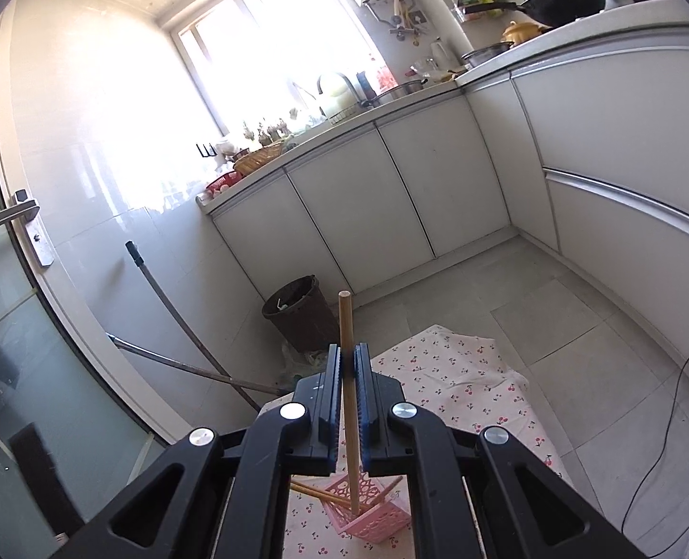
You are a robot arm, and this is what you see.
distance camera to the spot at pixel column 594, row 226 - 57.3 cm
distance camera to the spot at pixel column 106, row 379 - 39.2 cm
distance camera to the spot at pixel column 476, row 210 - 116.6 cm
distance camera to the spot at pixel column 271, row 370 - 115.3 cm
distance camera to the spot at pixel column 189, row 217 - 105.2 cm
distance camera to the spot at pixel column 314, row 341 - 112.6 cm
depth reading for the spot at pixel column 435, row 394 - 46.9 cm
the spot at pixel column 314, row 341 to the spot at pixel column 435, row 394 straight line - 71.3 cm
